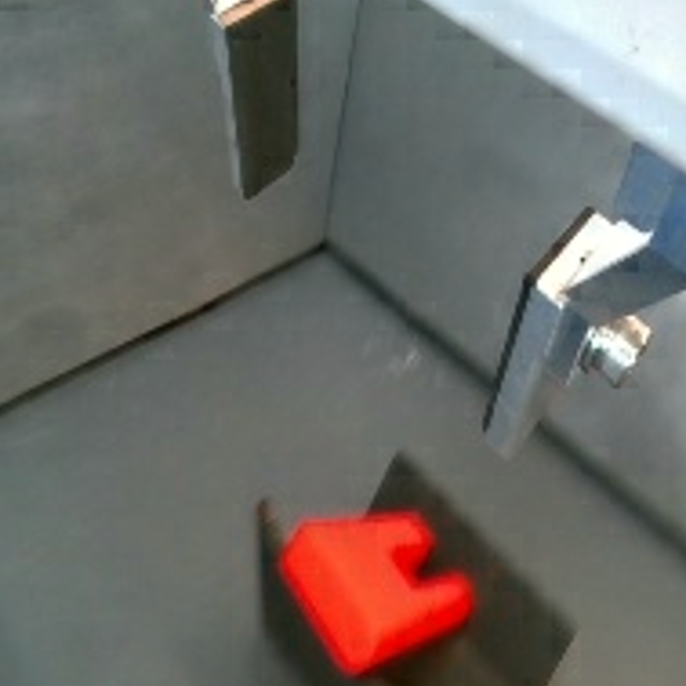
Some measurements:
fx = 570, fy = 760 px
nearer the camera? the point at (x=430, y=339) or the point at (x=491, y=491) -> The point at (x=491, y=491) is closer to the camera.
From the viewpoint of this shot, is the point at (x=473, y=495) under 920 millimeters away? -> Yes.
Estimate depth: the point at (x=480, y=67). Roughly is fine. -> 498 millimeters or so.
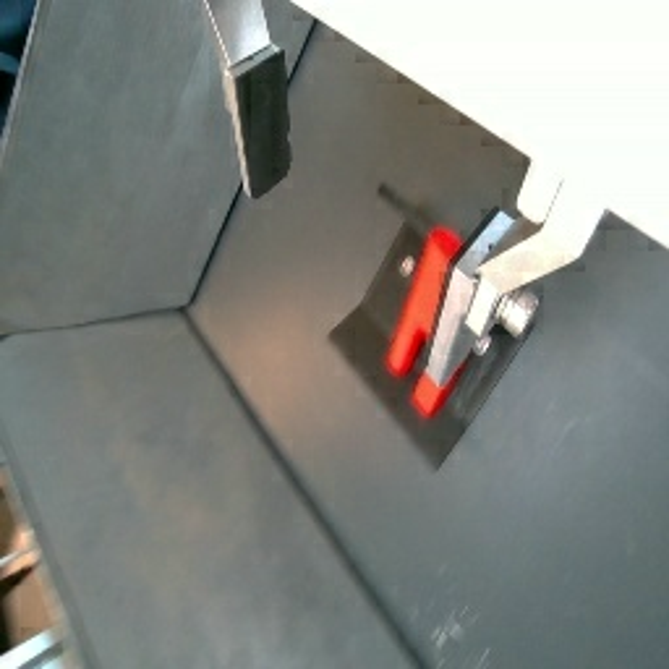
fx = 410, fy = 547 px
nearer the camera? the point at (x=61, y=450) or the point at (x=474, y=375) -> The point at (x=474, y=375) is closer to the camera.
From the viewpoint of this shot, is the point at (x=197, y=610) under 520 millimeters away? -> Yes.
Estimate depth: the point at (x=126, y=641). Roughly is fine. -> 341 millimeters or so.
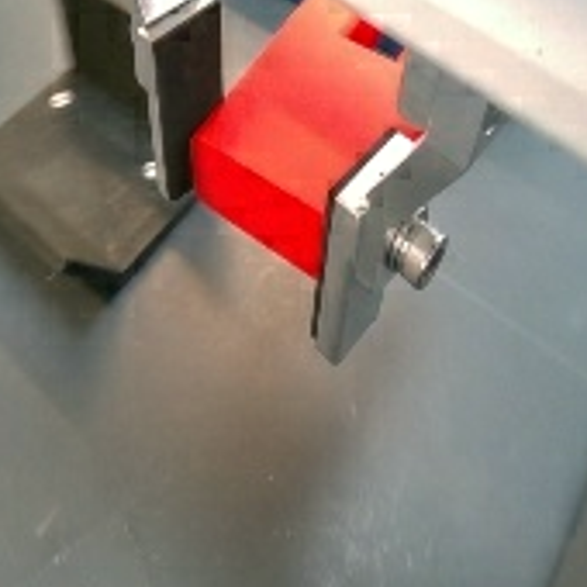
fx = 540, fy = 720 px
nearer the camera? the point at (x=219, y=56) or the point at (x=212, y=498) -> The point at (x=219, y=56) is closer to the camera.
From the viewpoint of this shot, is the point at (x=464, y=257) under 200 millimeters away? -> No.
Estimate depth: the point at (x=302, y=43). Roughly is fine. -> 171 millimeters or so.
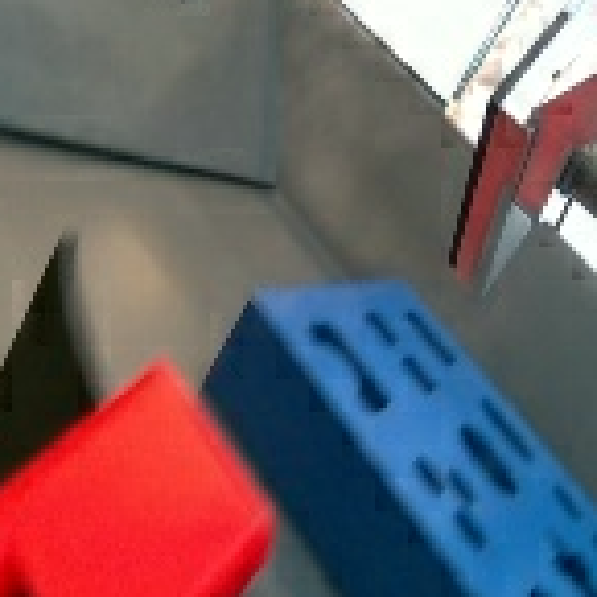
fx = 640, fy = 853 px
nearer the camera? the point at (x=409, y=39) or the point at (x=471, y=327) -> The point at (x=471, y=327) is closer to the camera.
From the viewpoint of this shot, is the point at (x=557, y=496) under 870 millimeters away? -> Yes.
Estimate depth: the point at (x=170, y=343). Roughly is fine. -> 355 millimeters or so.
